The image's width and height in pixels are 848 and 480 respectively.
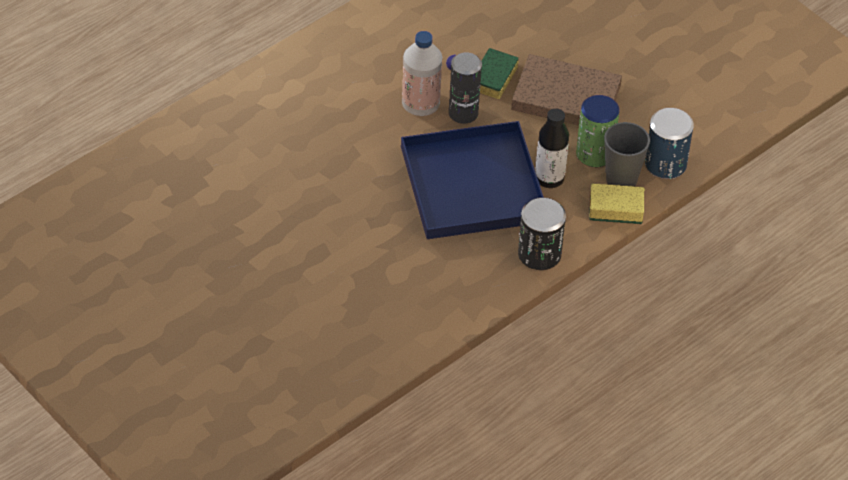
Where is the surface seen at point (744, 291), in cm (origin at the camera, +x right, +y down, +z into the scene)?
(65.1, 10.5, 530.5)

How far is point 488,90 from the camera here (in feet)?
15.240

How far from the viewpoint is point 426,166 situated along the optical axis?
454.0cm

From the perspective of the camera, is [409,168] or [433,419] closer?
[409,168]

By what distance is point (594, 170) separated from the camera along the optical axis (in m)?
4.551

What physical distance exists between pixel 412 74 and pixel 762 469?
1.098 meters

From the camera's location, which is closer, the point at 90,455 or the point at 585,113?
the point at 90,455

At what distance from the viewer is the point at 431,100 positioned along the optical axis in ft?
15.086

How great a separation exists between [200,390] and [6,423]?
36.90 inches

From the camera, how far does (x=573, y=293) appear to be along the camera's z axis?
5.287 m

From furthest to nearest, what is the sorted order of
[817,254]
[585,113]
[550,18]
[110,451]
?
1. [817,254]
2. [550,18]
3. [585,113]
4. [110,451]

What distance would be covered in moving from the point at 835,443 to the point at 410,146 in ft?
3.646

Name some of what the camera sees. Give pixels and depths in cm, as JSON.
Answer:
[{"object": "cup", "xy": [625, 153], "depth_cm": 452.9}, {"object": "sponge", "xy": [616, 204], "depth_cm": 445.9}]

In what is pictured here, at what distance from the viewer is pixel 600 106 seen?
14.706 feet

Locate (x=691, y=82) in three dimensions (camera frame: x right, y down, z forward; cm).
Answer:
(48.1, -28.3, 469.6)

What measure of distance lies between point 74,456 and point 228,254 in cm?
78.1

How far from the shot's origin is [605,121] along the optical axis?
4.464m

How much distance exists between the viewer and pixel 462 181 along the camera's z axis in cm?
452.0
